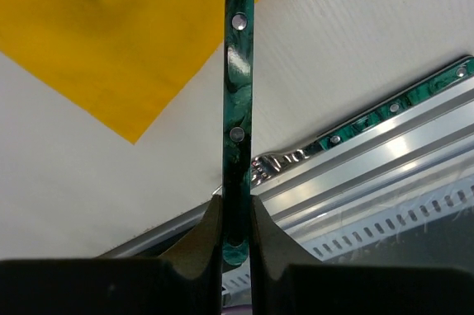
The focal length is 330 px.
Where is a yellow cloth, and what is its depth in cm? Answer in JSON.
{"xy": [119, 46], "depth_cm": 21.5}
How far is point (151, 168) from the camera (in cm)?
28.7
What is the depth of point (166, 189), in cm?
30.1
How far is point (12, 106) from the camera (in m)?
0.253
